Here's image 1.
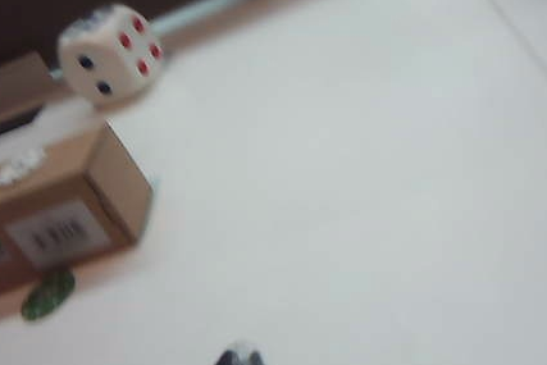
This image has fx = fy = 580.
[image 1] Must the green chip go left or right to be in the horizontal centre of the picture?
right

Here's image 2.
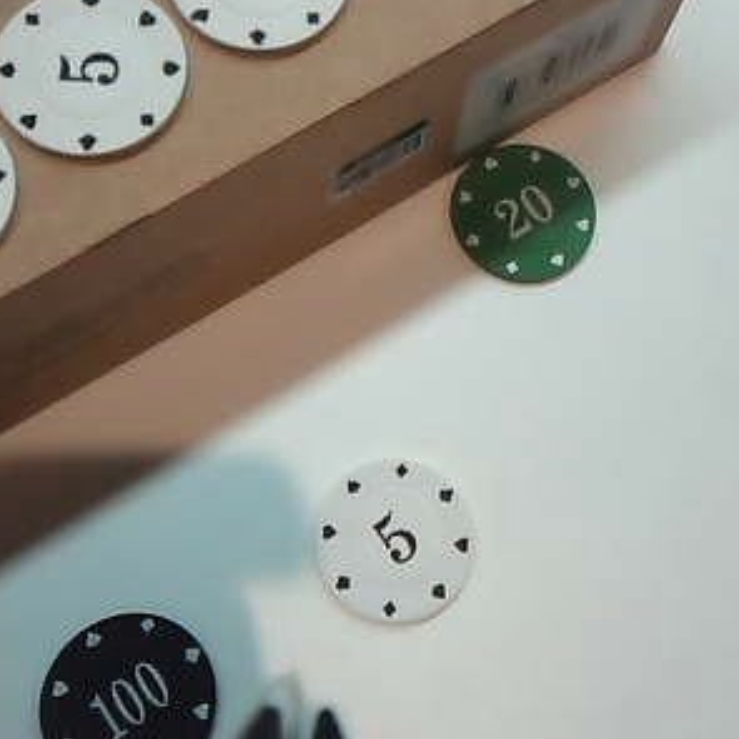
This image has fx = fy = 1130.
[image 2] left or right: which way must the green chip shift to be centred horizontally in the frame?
left

